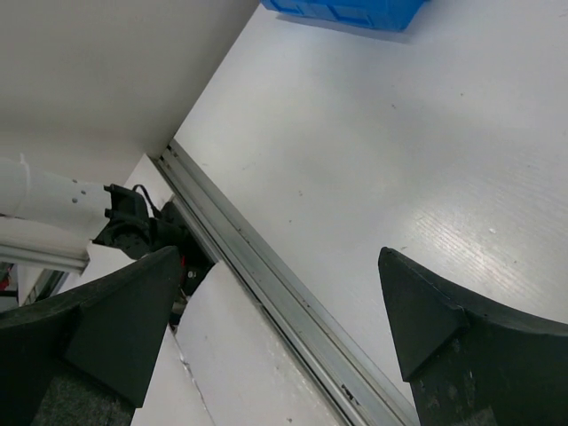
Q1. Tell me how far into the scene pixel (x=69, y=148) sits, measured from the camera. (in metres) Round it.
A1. 0.69 metres.

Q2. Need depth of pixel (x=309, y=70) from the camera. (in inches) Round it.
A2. 21 inches.

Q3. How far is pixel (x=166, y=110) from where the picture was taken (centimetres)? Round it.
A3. 75 centimetres.

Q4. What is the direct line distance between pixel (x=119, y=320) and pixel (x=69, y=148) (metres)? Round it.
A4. 0.73 metres.

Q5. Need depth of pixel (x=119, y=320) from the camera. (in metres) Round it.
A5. 0.10 metres.

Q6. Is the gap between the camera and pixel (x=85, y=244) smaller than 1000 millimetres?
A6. Yes.

